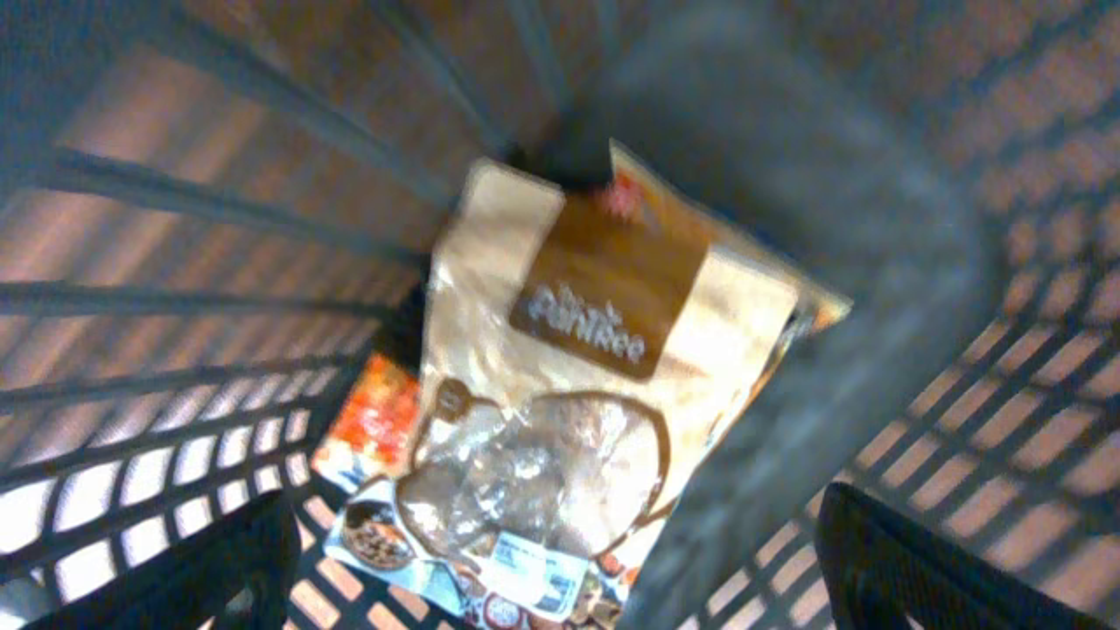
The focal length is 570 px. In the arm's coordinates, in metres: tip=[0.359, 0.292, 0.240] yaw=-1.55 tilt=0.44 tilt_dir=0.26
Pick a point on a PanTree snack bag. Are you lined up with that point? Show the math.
PanTree snack bag: pixel (608, 322)
Spot straight below the gripper: (597, 381)
Gap right in the image ~ 0.005 m
Gap up in the image ~ 0.027 m
Image right, in the arm's axes = (cos(yaw), sin(yaw)) = (cos(-1.55), sin(-1.55)) = (0.021, -1.000)
Image up, in the arm's axes = (-sin(yaw), cos(yaw)) = (1.000, 0.021)
Move = gap right * image right + gap up * image up = 0.005 * (0.021, -1.000) + 0.027 * (1.000, 0.021) = (0.027, -0.004) m
New position = tip + move = (0.359, 0.292) + (0.027, -0.004) = (0.386, 0.288) m
Length of the move = sqrt(0.027**2 + (-0.004)**2) = 0.027 m
Lined up (within 0.02 m)? 0.027 >= 0.02, so no
